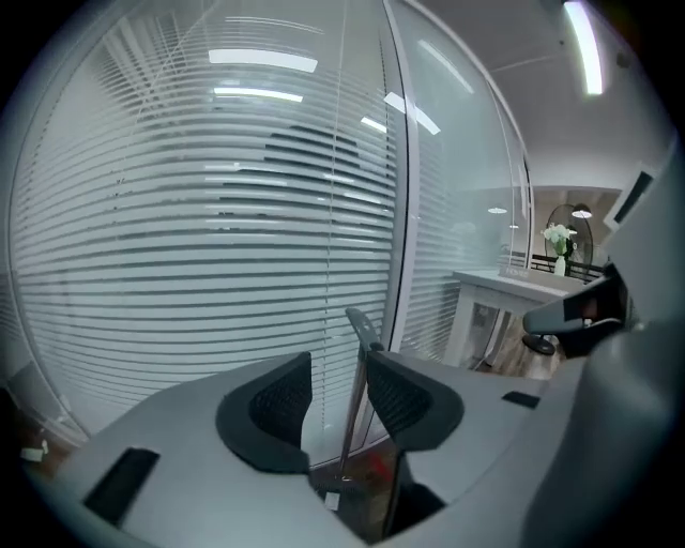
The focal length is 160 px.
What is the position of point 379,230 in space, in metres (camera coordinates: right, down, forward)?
(0.072, -0.086, 0.313)

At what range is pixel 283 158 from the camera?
0.21 meters

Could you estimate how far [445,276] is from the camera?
0.44 meters

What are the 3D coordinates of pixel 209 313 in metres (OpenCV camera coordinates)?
(-0.204, 0.060, 0.201)

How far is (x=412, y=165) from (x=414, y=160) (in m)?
0.02

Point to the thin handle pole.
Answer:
(354, 396)

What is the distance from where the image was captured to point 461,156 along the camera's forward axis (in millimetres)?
395

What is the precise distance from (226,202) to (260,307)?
166 mm

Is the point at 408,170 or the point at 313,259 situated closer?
the point at 313,259

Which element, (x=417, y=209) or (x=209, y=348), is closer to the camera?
(x=209, y=348)

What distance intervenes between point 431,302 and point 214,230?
20.24 inches

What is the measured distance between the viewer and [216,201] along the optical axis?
0.595 feet

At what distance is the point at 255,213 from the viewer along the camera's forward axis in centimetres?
20.9

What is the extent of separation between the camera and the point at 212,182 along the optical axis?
17.2 centimetres

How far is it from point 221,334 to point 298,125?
0.36 m

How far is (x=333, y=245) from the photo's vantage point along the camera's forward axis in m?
0.27

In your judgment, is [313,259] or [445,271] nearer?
[313,259]

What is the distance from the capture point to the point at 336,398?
1.157 ft
